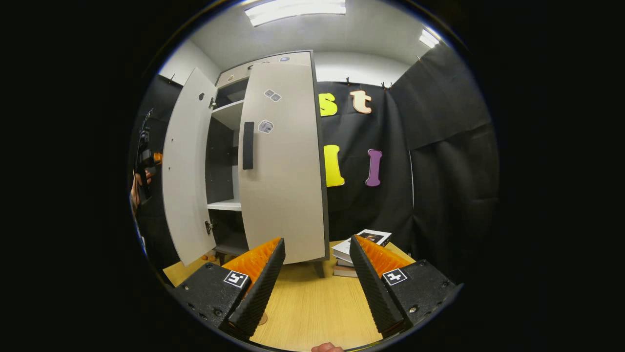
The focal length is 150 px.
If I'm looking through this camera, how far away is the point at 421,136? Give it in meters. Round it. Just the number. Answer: 0.70
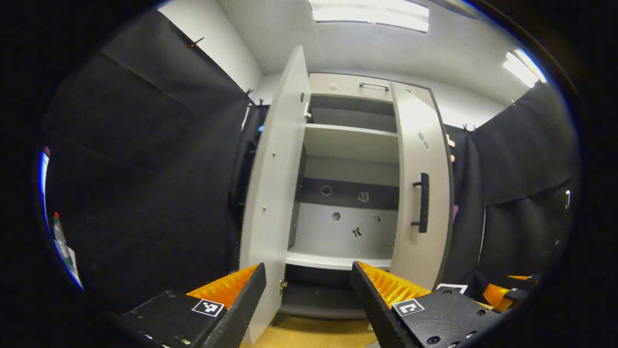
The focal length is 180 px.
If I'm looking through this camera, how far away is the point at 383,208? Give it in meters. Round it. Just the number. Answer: 0.67
